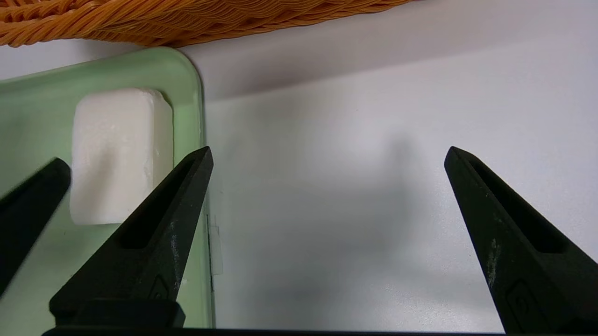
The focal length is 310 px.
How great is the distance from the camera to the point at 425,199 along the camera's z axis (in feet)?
0.589

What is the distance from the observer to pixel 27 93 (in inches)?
9.92

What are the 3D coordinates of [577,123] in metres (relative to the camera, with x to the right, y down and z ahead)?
(0.159, -0.028, 0.174)

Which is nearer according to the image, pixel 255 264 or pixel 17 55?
pixel 255 264

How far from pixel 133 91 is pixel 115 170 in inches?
1.98

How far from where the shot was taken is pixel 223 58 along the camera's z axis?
0.225 m

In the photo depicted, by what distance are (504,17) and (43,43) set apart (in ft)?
1.207

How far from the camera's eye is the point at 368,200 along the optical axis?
0.185m

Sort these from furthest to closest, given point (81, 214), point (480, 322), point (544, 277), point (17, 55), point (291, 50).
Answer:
point (17, 55)
point (291, 50)
point (81, 214)
point (480, 322)
point (544, 277)

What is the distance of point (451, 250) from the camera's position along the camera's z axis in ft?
0.564

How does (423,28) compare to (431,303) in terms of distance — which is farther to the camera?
(423,28)

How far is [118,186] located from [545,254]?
20.1 centimetres

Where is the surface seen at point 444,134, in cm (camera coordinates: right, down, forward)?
(8.7, -2.3, 18.5)

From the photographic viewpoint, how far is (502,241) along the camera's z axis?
0.282 ft

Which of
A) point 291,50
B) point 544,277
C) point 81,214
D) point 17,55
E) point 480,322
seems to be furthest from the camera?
point 17,55

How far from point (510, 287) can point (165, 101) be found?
0.676ft

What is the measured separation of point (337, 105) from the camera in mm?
201

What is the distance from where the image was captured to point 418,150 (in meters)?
0.186

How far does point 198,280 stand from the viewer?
0.194 m

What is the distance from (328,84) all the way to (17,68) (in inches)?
10.86

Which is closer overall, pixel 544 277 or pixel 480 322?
pixel 544 277

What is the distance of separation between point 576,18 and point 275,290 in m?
0.249

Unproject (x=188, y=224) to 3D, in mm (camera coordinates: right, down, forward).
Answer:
(-38, 18, 101)
